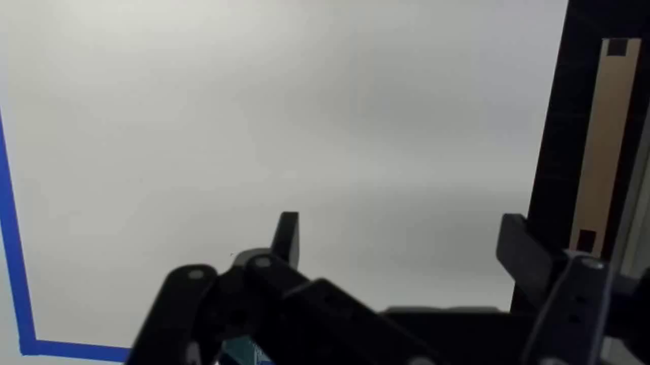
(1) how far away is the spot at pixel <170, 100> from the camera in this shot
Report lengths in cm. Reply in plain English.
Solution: The spot at pixel <170, 100> has a depth from the camera of 40.8 cm.
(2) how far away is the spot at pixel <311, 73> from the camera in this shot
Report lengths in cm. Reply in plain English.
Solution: The spot at pixel <311, 73> has a depth from the camera of 39.0 cm.
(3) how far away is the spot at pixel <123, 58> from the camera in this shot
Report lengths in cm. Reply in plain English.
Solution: The spot at pixel <123, 58> has a depth from the camera of 40.1 cm.
